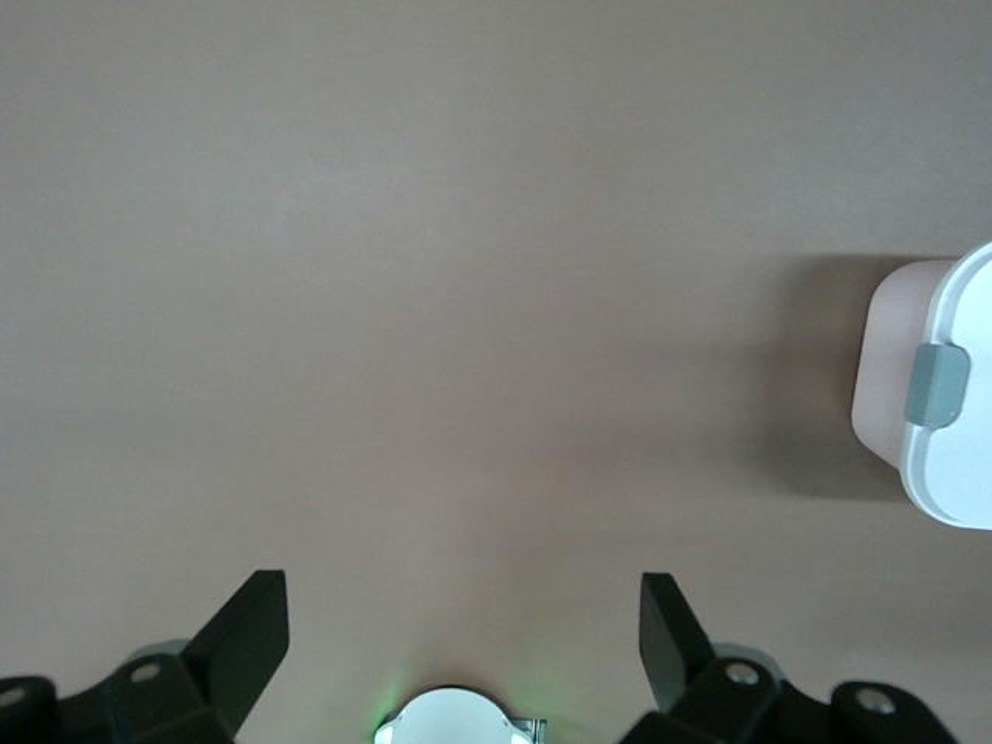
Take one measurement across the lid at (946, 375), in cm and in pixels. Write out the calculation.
Actual size ≈ 20.1 cm
Endpoints: (946, 275), (946, 521)
Size in the image = 521 − 275 = 246 px
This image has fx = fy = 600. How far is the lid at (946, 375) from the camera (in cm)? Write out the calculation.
Distance = focal length × actual size / size in the image = 600 × 20.1 / 246 = 49.0 cm
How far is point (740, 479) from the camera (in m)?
0.647
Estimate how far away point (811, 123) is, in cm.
57.2
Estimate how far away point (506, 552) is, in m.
0.673
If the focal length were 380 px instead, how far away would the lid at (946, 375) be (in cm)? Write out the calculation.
Distance = focal length × actual size / size in the image = 380 × 20.1 / 246 = 31.0 cm
